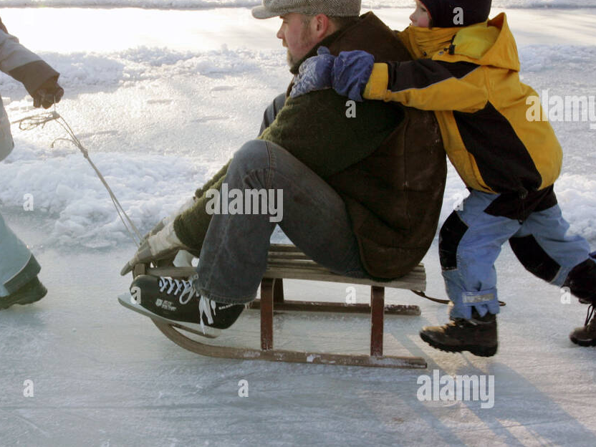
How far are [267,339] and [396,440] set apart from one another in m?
0.56

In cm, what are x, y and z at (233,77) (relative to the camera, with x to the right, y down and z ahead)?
(-47, -107, 601)

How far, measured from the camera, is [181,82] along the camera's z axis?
5.92 metres

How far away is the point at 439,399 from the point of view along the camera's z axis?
2390 mm

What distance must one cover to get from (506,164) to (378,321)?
598mm

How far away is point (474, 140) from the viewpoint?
234 cm

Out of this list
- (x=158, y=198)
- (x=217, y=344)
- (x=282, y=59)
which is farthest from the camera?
(x=282, y=59)

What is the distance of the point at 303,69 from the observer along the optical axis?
227 cm

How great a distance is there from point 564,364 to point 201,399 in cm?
113

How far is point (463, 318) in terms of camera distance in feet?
8.21

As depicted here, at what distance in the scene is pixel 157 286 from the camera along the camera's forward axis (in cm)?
255

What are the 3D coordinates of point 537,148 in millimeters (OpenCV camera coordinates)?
(677, -212, 2366)

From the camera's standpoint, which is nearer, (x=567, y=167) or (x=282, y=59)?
(x=567, y=167)

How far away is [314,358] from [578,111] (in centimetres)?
336

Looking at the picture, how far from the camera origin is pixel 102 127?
16.3 feet

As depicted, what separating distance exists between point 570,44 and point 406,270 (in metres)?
5.23

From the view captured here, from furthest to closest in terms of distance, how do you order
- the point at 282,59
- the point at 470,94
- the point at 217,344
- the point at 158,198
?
the point at 282,59 > the point at 158,198 > the point at 217,344 > the point at 470,94

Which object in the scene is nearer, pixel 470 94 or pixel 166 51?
pixel 470 94

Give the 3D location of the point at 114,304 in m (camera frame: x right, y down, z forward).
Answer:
(-0.66, 0.30, 2.92)

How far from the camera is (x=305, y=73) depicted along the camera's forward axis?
2.25 meters

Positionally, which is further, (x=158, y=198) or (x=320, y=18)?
(x=158, y=198)

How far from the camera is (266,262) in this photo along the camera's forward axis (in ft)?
7.98

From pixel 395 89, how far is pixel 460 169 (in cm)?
37
